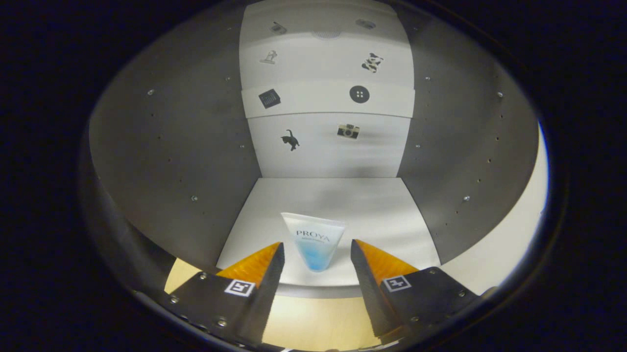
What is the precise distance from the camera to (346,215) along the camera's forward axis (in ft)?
0.869

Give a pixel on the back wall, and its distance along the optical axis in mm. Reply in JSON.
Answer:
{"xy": [328, 156], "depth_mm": 352}

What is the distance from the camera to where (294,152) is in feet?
1.143

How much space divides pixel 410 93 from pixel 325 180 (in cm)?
29.2

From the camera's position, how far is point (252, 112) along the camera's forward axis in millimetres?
287

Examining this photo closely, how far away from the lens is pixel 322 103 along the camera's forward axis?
10.89 inches

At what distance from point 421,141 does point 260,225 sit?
1.116ft

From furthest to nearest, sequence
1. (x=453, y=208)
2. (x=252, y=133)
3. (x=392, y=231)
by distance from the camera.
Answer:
(x=252, y=133), (x=392, y=231), (x=453, y=208)

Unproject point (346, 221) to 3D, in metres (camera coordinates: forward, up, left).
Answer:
(0.254, -0.074, -0.047)

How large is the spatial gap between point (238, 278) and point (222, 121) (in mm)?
257

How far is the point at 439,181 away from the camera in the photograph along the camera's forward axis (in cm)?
20.1

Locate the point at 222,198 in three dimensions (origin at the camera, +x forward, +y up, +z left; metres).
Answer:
(0.227, -0.029, 0.154)

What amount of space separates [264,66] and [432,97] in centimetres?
31.8

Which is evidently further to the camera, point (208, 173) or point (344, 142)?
point (344, 142)

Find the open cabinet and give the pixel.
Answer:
[167,146]

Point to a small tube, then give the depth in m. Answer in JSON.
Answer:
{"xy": [314, 242], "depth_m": 0.123}

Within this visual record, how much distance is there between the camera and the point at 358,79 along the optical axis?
240mm

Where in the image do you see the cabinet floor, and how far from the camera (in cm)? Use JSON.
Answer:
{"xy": [372, 205], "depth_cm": 28.1}

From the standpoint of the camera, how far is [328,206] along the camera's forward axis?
0.286m

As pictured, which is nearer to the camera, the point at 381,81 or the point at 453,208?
the point at 453,208

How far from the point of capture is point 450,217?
16.4 centimetres
